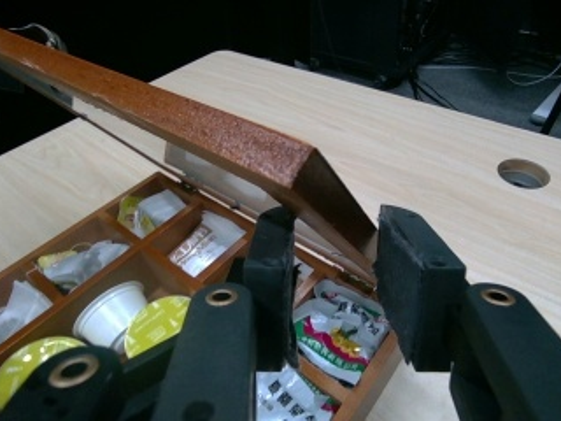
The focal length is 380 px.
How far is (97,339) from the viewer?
256 mm

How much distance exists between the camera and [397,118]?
47.7 centimetres

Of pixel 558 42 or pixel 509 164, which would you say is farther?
pixel 558 42

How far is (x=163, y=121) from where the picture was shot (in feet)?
0.276

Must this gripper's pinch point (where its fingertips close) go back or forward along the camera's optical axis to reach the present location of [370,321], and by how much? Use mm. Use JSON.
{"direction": "forward", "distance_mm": 120}

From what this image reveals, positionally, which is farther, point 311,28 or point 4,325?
point 311,28

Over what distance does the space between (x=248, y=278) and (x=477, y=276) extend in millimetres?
283

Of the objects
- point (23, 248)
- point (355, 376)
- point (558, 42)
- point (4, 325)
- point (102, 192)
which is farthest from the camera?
point (558, 42)

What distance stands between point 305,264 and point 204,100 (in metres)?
0.378

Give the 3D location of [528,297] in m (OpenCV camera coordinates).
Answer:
(0.191, 0.067, 0.281)

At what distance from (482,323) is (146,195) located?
0.331 metres

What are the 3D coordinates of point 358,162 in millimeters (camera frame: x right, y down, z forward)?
(88, -54, 421)

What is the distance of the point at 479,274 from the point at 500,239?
0.154 feet

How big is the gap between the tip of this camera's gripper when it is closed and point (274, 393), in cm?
13.7

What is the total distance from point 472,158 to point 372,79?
4.987 feet

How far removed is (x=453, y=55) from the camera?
77.88 inches

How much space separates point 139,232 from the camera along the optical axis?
1.127ft

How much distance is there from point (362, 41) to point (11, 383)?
1.786 metres

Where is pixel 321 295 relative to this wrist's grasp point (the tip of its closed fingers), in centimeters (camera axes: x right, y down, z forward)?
(1.2, 5.0, 14.0)

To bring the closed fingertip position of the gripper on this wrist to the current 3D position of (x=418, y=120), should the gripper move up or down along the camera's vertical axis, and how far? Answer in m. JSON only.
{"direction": "up", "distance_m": 0.120}

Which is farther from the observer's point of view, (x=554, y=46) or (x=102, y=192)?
(x=554, y=46)

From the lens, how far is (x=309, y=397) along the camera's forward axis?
205 millimetres

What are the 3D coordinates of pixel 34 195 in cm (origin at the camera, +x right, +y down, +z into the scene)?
(-27.3, -1.7, 43.9)

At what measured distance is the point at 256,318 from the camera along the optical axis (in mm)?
76

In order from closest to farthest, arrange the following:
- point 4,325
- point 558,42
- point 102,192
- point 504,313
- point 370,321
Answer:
point 504,313 → point 370,321 → point 4,325 → point 102,192 → point 558,42

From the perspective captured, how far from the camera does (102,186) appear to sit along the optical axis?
437 mm

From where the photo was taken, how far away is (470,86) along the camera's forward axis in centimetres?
173.5
